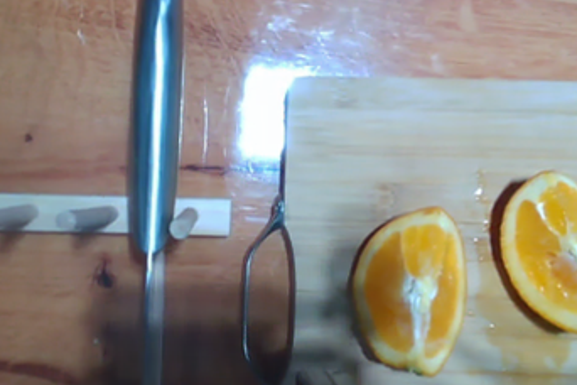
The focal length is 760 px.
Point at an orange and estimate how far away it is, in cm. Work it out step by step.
Position in the image: (409, 277)
Edges: (408, 213), (408, 368)
Apparent size = 368 − 213 = 155 px
Actual size ≈ 7.3 cm
Distance from the camera = focal length × actual size ÷ apparent size = 760 × 7.3 ÷ 155 = 35.8 cm
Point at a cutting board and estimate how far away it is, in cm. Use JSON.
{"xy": [405, 144], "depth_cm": 39.1}
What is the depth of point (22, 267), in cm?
41.8
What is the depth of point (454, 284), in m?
0.36
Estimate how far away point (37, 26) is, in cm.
41.6
